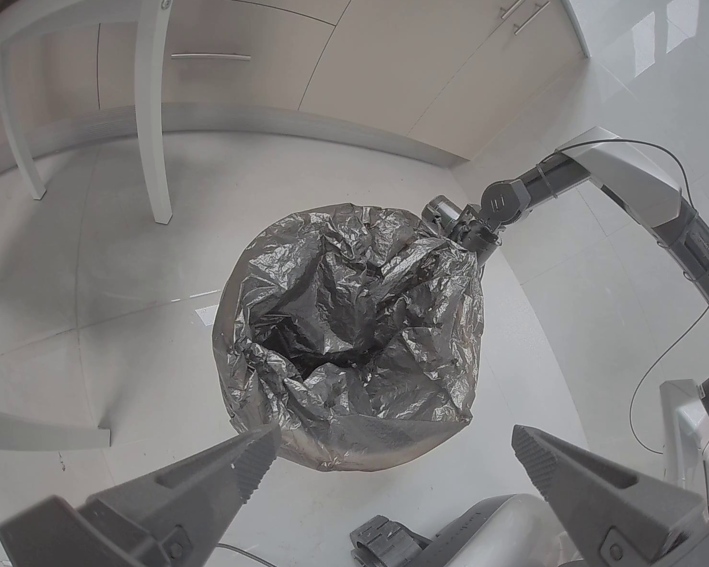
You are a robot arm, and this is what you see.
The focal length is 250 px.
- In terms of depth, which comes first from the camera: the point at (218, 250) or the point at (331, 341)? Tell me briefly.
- It looks like the point at (331, 341) is nearer.
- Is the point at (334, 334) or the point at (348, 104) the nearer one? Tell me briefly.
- Looks like the point at (334, 334).
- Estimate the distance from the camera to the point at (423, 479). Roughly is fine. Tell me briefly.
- Its depth is about 37 cm.
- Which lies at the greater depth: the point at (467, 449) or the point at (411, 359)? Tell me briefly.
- The farther one is the point at (467, 449).
